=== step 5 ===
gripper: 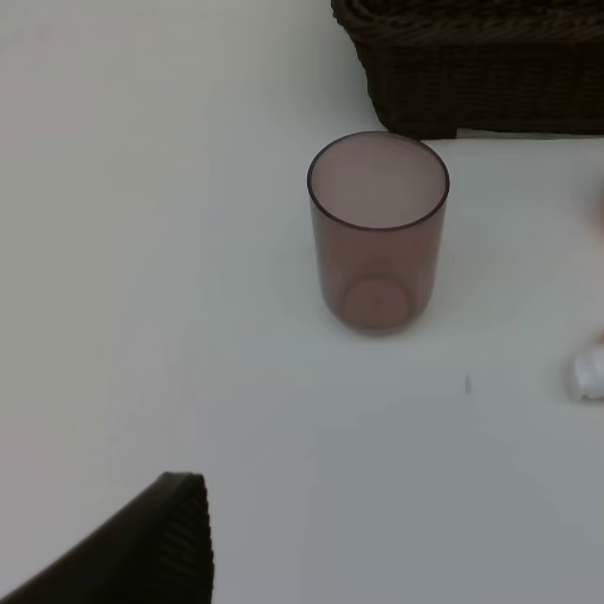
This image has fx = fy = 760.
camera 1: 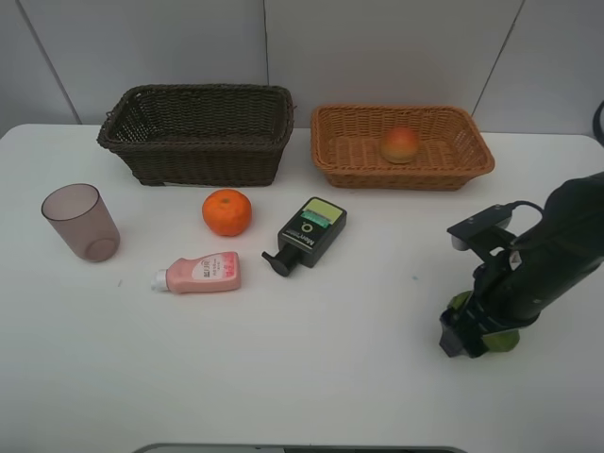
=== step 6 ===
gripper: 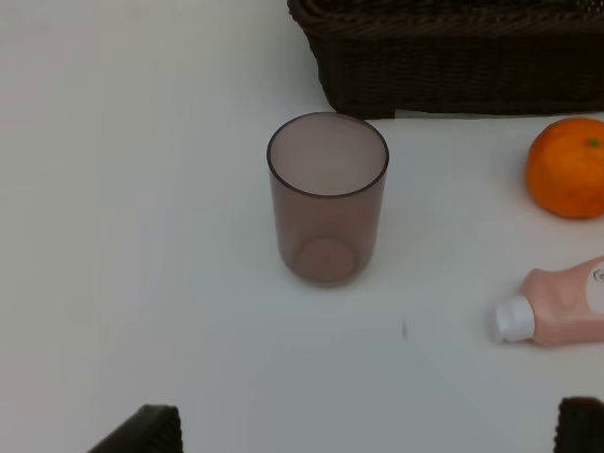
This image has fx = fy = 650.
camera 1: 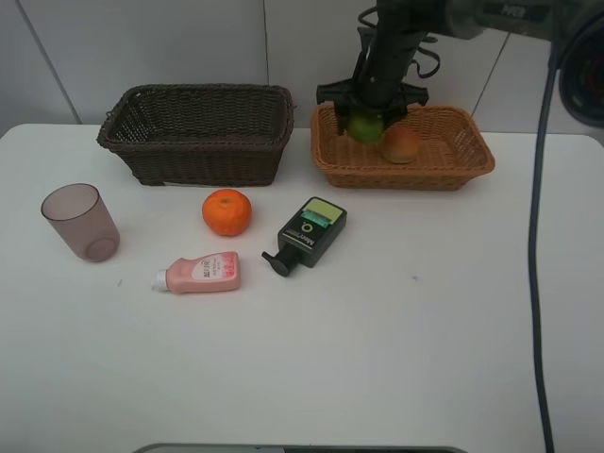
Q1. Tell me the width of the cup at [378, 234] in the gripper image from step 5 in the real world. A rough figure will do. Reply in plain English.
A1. The cup at [378, 234] in the gripper image from step 5: about 66 millimetres.

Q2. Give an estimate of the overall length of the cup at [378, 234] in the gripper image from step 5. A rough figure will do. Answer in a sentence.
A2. I'd say 110 millimetres.

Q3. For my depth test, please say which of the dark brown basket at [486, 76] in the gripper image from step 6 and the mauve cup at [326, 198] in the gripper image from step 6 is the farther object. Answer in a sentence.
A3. That's the dark brown basket.

